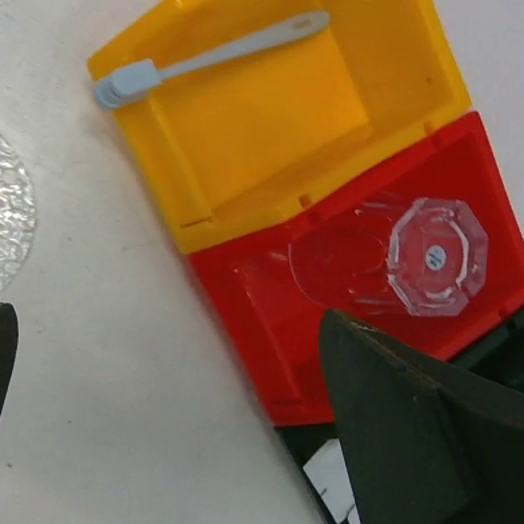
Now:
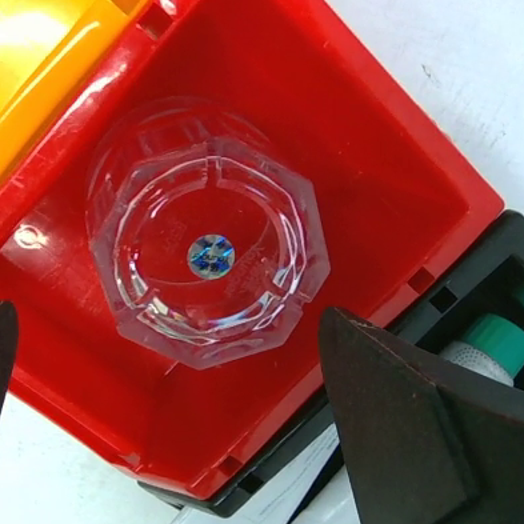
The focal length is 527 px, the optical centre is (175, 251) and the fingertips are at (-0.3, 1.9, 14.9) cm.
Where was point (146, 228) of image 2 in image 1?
[414, 232]
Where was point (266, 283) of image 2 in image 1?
[452, 280]
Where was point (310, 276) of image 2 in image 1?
[474, 283]
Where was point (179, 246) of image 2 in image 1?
[424, 247]
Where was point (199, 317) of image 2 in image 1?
[421, 288]
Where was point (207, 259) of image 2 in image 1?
[433, 259]
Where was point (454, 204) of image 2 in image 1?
[518, 280]
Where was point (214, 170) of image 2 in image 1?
[451, 215]
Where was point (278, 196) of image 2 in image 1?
[471, 238]
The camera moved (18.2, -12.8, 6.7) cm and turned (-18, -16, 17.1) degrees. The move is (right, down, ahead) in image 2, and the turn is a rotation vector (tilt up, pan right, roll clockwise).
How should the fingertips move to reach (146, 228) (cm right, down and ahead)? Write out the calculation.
In image 1: (414, 232)
Lens distortion: small
Without the rotation = (414, 232) rotated by (18, 16, -17.1) degrees = (608, -84)
Shift in x = 608 − 146 = 462 px
Pixels from centre = 608 − 175 = 433 px
Depth = (focal length × move right − pixels from centre × move ahead) ÷ shift = (527 × 18.2 − 433 × 6.7) ÷ 462 = (9591.4 − 2901.1) ÷ 462 = 6690.3 ÷ 462 = 14.5 cm
Right of the camera = (x − centre x) × depth ÷ focal length = (146 − 175) × 14.5 ÷ 527 = -0.8 cm
Down from the camera = (y − centre y) × depth ÷ focal length = (228 − 251) × 14.5 ÷ 527 = -0.6 cm
From the fingertips = (right, down, depth) − fingertips = (-0.8, -0.6, 14.5) − (-0.3, 1.9, 14.9) = (-0.5, -2.5, -0.4) cm
Between the fingers? no
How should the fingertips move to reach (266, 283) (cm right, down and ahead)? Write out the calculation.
In image 1: (452, 280)
Lens distortion: small
Without the rotation = (452, 280) rotated by (18, 16, -17.1) degrees = (673, -38)
Shift in x = 673 − 266 = 407 px
Pixels from centre = 673 − 175 = 498 px
Depth = (focal length × move right − pixels from centre × move ahead) ÷ shift = (527 × 18.2 − 498 × 6.7) ÷ 407 = (9591.4 − 3336.6) ÷ 407 = 6254.8 ÷ 407 = 15.4 cm
Right of the camera = (x − centre x) × depth ÷ focal length = (266 − 175) × 15.4 ÷ 527 = 2.7 cm
Down from the camera = (y − centre y) × depth ÷ focal length = (283 − 251) × 15.4 ÷ 527 = 0.9 cm
From the fingertips = (right, down, depth) − fingertips = (2.7, 0.9, 15.4) − (-0.3, 1.9, 14.9) = (3.0, -1.0, 0.5) cm
Between the fingers? maybe
